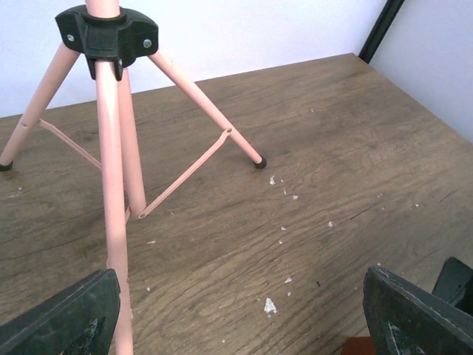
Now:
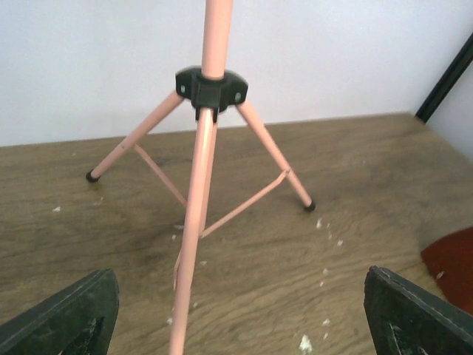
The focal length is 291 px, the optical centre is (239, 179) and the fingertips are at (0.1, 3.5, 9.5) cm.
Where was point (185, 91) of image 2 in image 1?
[75, 41]
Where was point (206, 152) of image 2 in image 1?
[115, 118]
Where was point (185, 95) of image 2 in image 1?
[78, 48]
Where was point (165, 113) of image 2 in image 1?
[61, 75]
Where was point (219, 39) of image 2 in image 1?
out of view
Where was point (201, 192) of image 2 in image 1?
[118, 168]
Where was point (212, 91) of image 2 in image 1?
[105, 35]
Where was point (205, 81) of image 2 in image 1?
[94, 23]
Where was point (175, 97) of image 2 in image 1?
[66, 51]
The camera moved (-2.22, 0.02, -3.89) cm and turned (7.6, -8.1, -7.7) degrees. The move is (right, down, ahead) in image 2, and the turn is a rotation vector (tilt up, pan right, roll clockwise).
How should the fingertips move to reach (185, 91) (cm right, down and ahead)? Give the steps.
Same point in image 1: (75, 41)
Lens distortion: small
With the camera's turn undone = (75, 41) rotated by (-7.6, 8.1, 7.7) degrees = (147, 77)
Disparity in x = 147 - 185 = -38 px
Pixels from centre = 147 - 239 = -92 px
Depth = (focal length * move right - pixels from centre * move ahead) / disparity = (291 * (-2.22) - (-92) * (-3.89)) / (-38) = (-646.02 - 357.88) / (-38) = -1003.9 / (-38) = 26.4 cm
Right of the camera = (x - centre x) * depth / focal length = (185 - 239) * 26.4 / 291 = -4.9 cm
Down from the camera = (y - centre y) * depth / focal length = (91 - 179) * 26.4 / 291 = -8.0 cm
Offset = (right, down, depth) - fingertips = (-4.9, -8.0, 26.4) - (0.1, 3.5, 9.5) = (-5.0, -11.5, 16.9) cm
Would the fingertips close on that exact spot? no
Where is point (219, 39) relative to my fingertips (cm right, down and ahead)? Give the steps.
Same point in image 1: out of view, so can't triangulate
Estimated depth: about 21.3 cm
Right of the camera: about -1.5 cm
Down from the camera: about -10.4 cm
Offset = (right, down, depth) - fingertips = (-1.5, -10.4, 21.3) - (0.1, 3.5, 9.5) = (-1.6, -13.9, 11.8) cm
Would the fingertips close on that exact spot? no
